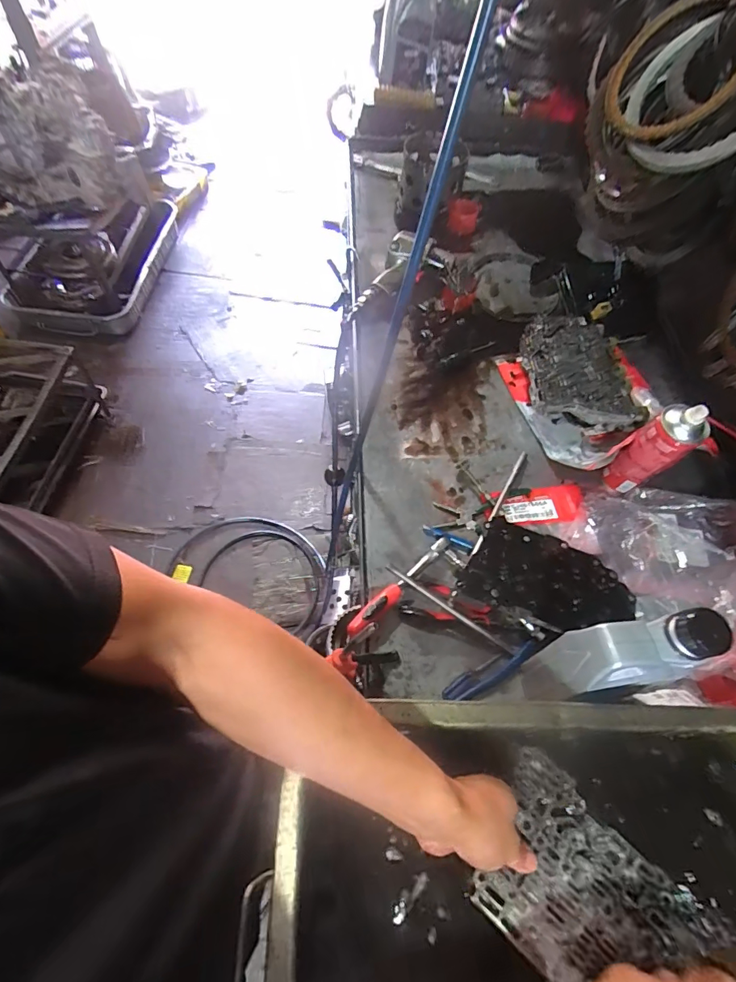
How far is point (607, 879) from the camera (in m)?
0.394
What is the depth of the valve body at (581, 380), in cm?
79.8
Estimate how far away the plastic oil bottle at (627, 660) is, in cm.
47.7
